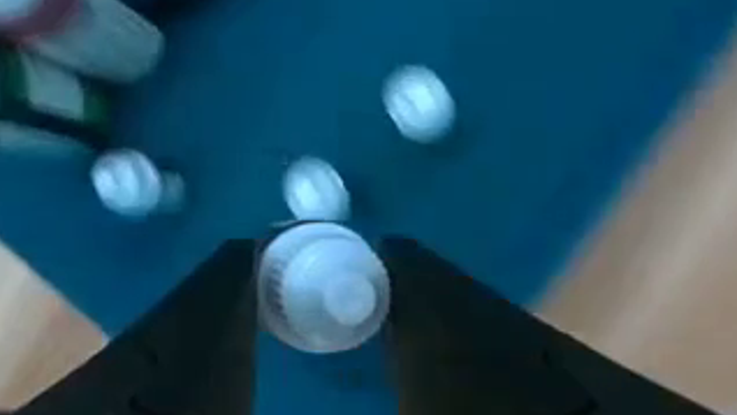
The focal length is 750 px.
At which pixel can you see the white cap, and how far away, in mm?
[318, 258], 99 mm

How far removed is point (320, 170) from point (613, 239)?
0.098m

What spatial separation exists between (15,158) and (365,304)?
167 mm

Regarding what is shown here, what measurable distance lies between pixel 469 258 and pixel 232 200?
8.1 centimetres

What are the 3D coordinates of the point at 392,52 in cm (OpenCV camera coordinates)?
(0.8, -5.3, 25.4)

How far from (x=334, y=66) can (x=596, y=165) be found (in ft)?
0.294

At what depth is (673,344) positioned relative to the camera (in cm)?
24.8

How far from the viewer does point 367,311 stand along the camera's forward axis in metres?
0.100

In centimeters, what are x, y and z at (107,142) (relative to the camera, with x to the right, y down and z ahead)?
(-9.4, -2.3, 26.0)

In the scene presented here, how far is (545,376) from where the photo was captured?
0.227ft

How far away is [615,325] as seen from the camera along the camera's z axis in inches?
9.82

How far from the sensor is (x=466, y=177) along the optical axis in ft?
0.827

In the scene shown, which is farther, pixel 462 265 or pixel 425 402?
pixel 462 265

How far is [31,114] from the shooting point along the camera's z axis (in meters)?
0.205

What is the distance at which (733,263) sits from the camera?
0.247 meters

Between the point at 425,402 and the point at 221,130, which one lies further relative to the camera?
the point at 221,130

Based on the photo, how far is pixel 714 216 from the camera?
247mm
